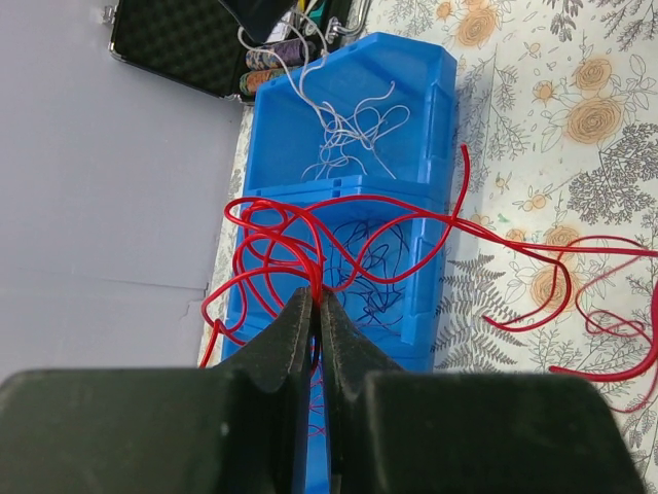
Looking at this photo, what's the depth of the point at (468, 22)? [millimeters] Approximately 438 millimeters.
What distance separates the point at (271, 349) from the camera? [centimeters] 8.9 centimeters, roughly.
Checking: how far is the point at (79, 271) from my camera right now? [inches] Close to 25.2 inches.
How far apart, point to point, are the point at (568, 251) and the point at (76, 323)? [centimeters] approx 68.5 centimeters
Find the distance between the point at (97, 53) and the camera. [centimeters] Around 62.6 centimeters.
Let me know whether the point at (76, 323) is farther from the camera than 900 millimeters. no
